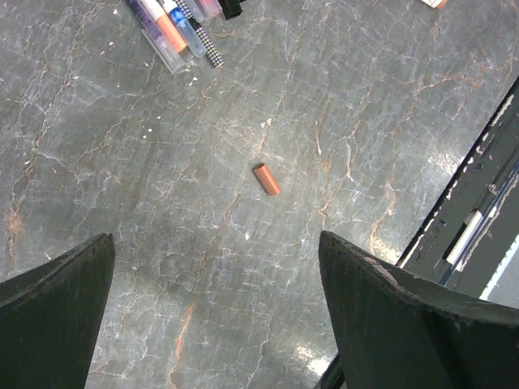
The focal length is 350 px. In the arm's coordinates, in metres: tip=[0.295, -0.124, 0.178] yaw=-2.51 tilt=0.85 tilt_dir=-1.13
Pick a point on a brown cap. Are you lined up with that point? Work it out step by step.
Brown cap: pixel (260, 170)
Where the gripper would land, going straight down: (176, 206)
Gap right in the image ≈ 0.077 m
Gap up in the image ≈ 0.032 m
Image right, in the arm's axes = (cos(yaw), sin(yaw)) = (cos(-2.51), sin(-2.51)) = (-0.807, -0.590)
Image up, in the arm's axes = (-sin(yaw), cos(yaw)) = (0.590, -0.807)
Move = gap right × image right + gap up × image up = 0.077 × (-0.807, -0.590) + 0.032 × (0.590, -0.807) = (-0.043, -0.071) m
Goal = tip + move = (0.295, -0.124) + (-0.043, -0.071) = (0.252, -0.195) m
Distance to move = √((-0.043)² + (-0.071)²) = 0.083 m
Lined up (within 0.02 m)? 0.083 ≥ 0.02, so no
